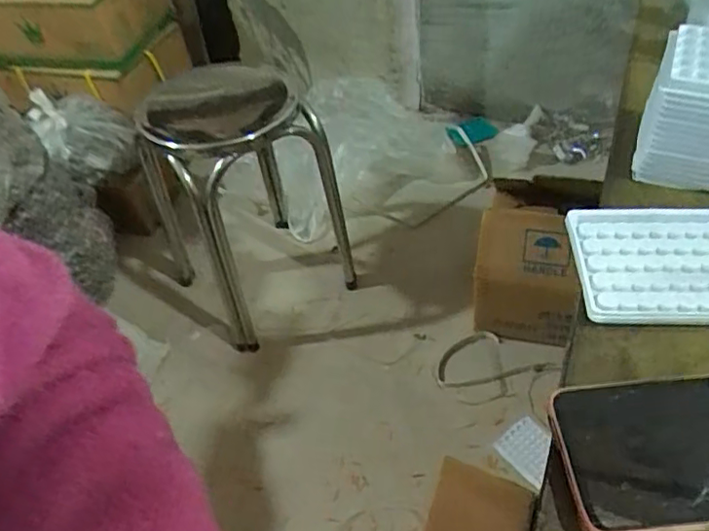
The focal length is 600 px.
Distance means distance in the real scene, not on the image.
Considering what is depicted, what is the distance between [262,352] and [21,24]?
0.91 m

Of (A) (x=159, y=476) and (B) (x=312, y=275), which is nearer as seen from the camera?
(A) (x=159, y=476)

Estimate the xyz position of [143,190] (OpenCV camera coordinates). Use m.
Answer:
(-0.481, -0.173, 1.400)

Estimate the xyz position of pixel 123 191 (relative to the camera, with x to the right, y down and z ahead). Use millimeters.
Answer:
(-542, -175, 1443)

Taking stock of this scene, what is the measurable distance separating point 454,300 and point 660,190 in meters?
0.93

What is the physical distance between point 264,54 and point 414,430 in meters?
1.23

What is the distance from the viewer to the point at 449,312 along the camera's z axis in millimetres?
1325

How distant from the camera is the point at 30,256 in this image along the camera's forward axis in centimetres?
31.1

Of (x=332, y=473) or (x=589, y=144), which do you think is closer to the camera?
(x=332, y=473)

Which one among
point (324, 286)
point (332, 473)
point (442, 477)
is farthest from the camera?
point (324, 286)

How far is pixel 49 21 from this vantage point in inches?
54.11

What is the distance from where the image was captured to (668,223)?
38.3 centimetres

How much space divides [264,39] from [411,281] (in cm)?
87.2

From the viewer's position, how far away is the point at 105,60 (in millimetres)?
1440

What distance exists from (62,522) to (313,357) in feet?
3.39

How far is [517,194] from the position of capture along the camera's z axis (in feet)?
3.98

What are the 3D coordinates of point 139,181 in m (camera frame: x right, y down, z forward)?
(-0.486, -0.191, 1.390)

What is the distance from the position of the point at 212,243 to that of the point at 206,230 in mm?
29

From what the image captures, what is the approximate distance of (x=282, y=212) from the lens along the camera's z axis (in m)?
1.55

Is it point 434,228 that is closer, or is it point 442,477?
point 442,477

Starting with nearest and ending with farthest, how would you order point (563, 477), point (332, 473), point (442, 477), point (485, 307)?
point (563, 477) → point (442, 477) → point (332, 473) → point (485, 307)

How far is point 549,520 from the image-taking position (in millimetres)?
276

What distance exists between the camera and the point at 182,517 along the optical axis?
0.751 feet
